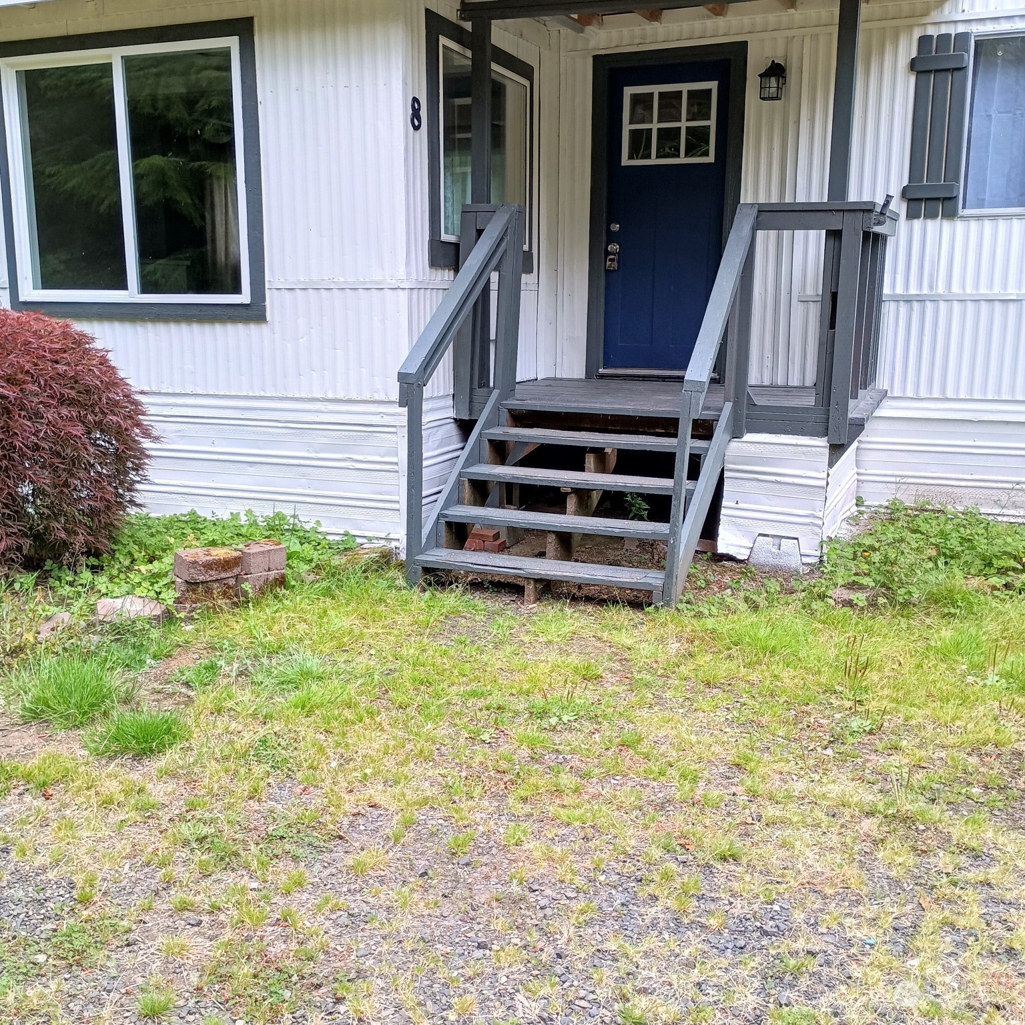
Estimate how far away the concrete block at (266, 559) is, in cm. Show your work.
Opposite edges: (241, 556), (286, 556)
Actual size ≈ 21.7 cm
Size in the image = 286 − 241 = 45 px
Focal length ≈ 1080 px
Depth = focal length × actual size ÷ size in the image = 1080 × 21.7 ÷ 45 = 520.8 cm
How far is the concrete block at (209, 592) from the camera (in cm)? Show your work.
Opposite edges: (175, 591), (238, 590)
Actual size ≈ 28.9 cm
Size in the image = √((238 − 175)² + (591 − 590)²) = 63 px
Depth = focal length × actual size ÷ size in the image = 1080 × 28.9 ÷ 63 = 495.4 cm
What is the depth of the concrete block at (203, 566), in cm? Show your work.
Opposite edges: (173, 566), (241, 560)
Actual size ≈ 31.7 cm
Size in the image = √((241 − 173)² + (566 − 560)²) = 68 px
Depth = focal length × actual size ÷ size in the image = 1080 × 31.7 ÷ 68 = 503.5 cm
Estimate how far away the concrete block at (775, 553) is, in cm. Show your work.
Opposite edges: (748, 557), (801, 561)
Actual size ≈ 29.1 cm
Size in the image = √((801 − 748)² + (561 − 557)²) = 53 px
Depth = focal length × actual size ÷ size in the image = 1080 × 29.1 ÷ 53 = 593.0 cm
